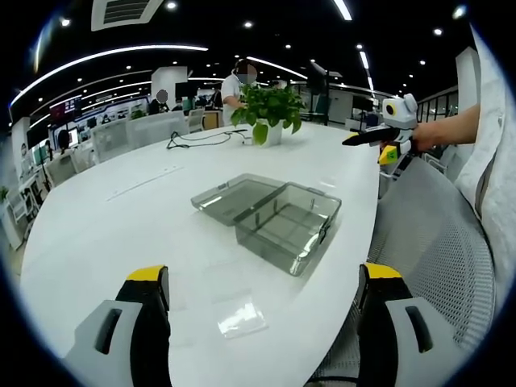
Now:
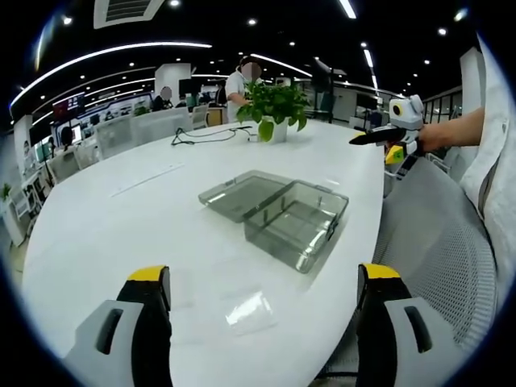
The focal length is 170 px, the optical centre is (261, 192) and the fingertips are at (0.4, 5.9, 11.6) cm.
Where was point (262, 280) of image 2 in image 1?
[254, 283]
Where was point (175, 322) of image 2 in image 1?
[174, 322]
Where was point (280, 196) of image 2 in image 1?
[273, 199]
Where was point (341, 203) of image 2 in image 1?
[335, 205]
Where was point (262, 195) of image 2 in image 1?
[254, 198]
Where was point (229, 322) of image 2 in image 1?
[222, 325]
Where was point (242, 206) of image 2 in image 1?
[233, 210]
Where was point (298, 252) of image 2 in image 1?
[290, 256]
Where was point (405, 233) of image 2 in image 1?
[399, 234]
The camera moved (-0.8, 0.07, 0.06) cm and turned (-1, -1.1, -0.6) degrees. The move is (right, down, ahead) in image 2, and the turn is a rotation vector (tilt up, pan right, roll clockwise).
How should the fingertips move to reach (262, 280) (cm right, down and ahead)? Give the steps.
Match in image 1: (254, 283)
Lens distortion: small
Without the rotation = (254, 283) rotated by (1, 1.1, 0.6) degrees = (256, 279)
Shift in x = 256 - 262 = -6 px, too small to triangulate
Depth: about 19.4 cm
Right of the camera: about 0.1 cm
Down from the camera: about 11.0 cm
Offset = (right, down, depth) - fingertips = (0.1, 11.0, 19.4) - (0.4, 5.9, 11.6) = (-0.3, 5.1, 7.8) cm
If I closed now, would that point be between the fingertips? no
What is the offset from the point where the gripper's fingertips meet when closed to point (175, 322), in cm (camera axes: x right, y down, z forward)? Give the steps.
Match in image 1: (174, 322)
Lens distortion: too large to triangulate
Depth: about 13.0 cm
Right of the camera: about -9.7 cm
Down from the camera: about 14.6 cm
Offset = (right, down, depth) - fingertips = (-9.7, 14.6, 13.0) - (0.4, 5.9, 11.6) = (-10.1, 8.7, 1.4) cm
If I closed now, would that point be between the fingertips? no
